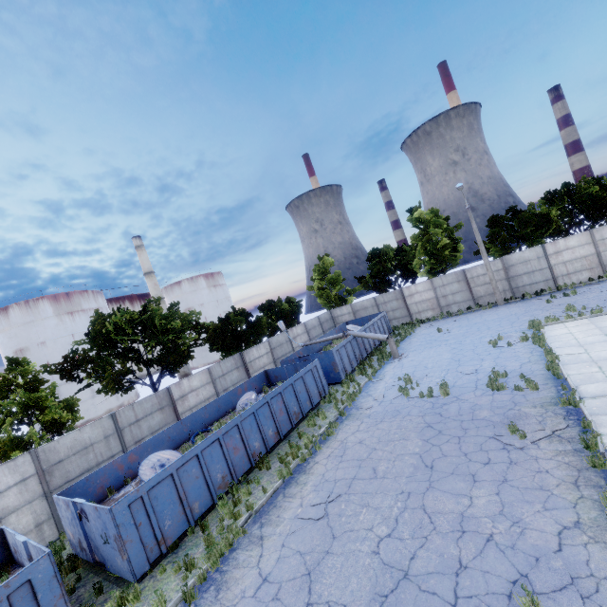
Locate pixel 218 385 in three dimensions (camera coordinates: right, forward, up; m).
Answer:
(-5.65, 20.22, -5.47)

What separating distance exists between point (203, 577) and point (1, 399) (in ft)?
51.4

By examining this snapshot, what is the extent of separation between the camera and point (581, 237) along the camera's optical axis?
22797 mm

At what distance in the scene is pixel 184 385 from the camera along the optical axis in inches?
720

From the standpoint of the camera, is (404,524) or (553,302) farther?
(553,302)

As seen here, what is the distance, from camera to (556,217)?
85.3 feet

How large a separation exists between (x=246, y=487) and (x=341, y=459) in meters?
3.50

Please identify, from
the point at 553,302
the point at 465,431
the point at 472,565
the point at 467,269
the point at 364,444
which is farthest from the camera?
the point at 467,269

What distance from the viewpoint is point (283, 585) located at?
675cm

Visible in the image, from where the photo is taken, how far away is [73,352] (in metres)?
19.6

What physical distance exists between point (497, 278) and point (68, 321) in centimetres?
4944

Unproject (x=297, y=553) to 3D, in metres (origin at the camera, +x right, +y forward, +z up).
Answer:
(-0.15, 7.48, -6.16)

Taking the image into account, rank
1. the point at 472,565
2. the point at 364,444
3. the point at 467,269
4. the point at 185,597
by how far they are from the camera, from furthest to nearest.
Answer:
the point at 467,269 → the point at 364,444 → the point at 185,597 → the point at 472,565

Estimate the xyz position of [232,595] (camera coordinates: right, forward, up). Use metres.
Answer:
(-1.62, 6.95, -6.68)

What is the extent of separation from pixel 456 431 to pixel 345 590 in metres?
6.08

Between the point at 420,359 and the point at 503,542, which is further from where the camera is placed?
the point at 420,359

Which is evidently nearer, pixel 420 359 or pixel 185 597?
pixel 185 597

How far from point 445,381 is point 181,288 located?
5426 cm

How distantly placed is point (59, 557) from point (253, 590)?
826cm

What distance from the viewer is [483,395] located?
39.1ft

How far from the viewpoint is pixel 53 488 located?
12.4 meters

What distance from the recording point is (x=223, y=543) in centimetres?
830

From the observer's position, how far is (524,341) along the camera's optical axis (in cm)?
1576
